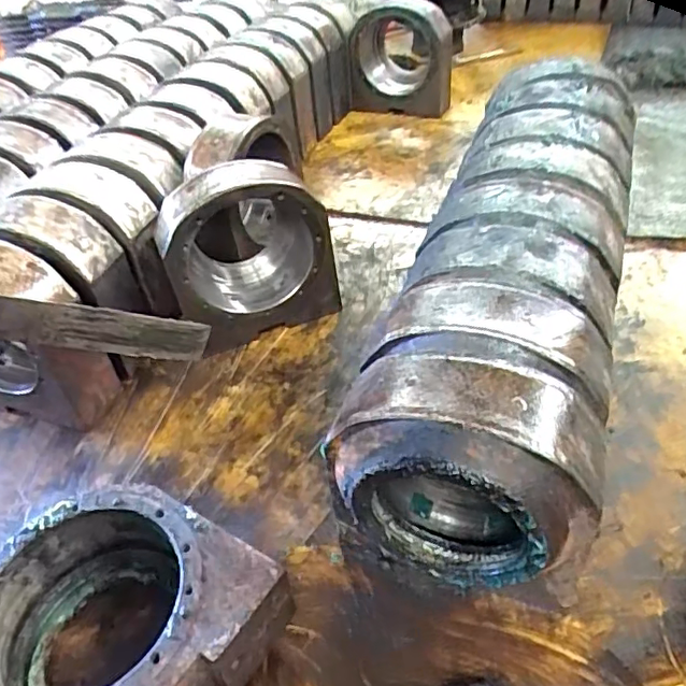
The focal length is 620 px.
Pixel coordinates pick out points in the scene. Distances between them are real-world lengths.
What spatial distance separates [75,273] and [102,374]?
13.3 centimetres

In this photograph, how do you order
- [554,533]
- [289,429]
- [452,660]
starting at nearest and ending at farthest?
[554,533]
[452,660]
[289,429]

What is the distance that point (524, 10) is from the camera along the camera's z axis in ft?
6.183

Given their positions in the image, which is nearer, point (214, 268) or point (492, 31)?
point (214, 268)

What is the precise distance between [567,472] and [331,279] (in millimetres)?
548

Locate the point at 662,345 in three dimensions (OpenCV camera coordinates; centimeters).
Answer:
(42.0, 0.4, 80.8)

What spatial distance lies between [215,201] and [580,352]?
1.573 ft

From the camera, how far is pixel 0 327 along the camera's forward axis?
1.529ft

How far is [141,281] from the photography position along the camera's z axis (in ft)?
2.836

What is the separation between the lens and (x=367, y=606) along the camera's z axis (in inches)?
23.85

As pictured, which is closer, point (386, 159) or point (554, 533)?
point (554, 533)

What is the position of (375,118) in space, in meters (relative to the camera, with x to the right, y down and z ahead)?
(0.076, -0.519, 1.426)

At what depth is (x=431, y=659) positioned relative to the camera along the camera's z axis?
560mm

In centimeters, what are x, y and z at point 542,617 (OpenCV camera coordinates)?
(18.7, 25.7, 57.7)

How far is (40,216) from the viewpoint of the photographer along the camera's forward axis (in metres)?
0.789

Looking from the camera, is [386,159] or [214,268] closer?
[214,268]

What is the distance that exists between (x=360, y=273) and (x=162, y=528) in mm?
555

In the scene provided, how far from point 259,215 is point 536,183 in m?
0.514

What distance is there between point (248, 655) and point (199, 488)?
240 millimetres

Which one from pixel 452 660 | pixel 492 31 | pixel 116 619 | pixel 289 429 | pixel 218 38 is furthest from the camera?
pixel 492 31

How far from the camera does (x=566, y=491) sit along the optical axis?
0.451m

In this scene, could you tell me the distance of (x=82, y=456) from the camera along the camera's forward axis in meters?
0.787

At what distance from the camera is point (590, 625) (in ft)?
1.865
